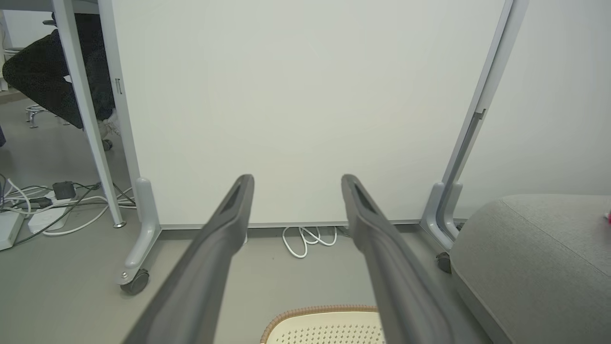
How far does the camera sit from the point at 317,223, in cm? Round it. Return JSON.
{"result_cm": 80}
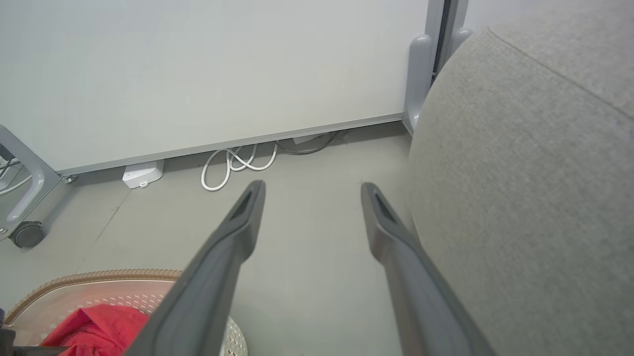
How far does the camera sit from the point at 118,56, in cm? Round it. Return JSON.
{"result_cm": 43}
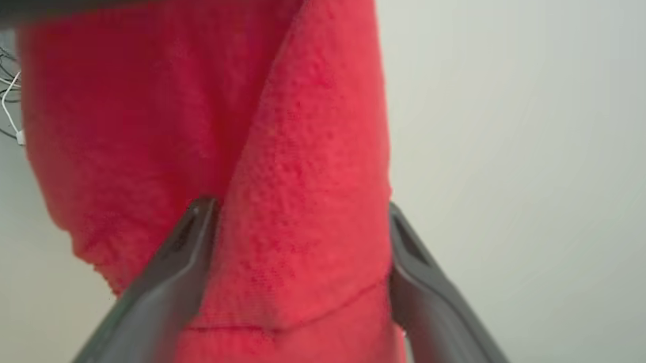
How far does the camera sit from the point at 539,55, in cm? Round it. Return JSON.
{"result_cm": 47}
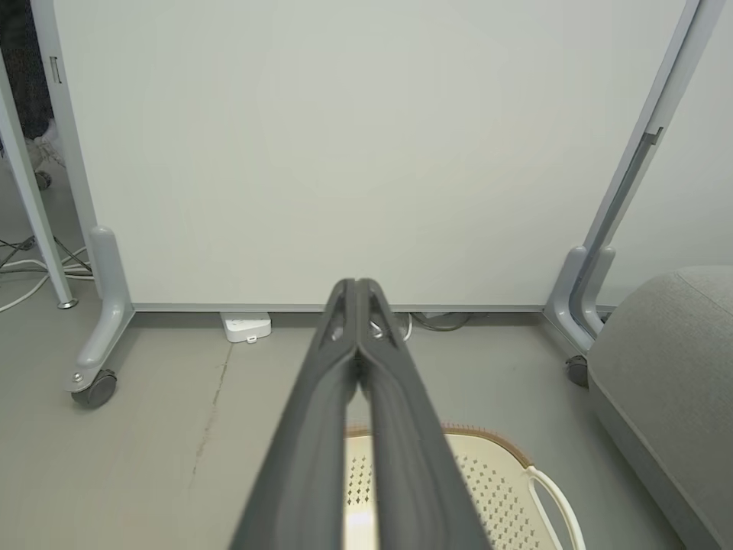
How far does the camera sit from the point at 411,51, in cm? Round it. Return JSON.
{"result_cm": 56}
